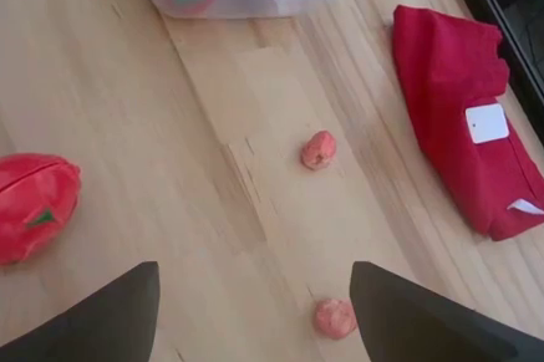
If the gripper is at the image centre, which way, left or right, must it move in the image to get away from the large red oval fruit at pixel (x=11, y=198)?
right
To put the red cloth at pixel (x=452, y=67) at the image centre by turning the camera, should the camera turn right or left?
right
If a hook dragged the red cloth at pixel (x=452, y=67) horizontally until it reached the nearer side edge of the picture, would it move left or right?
right
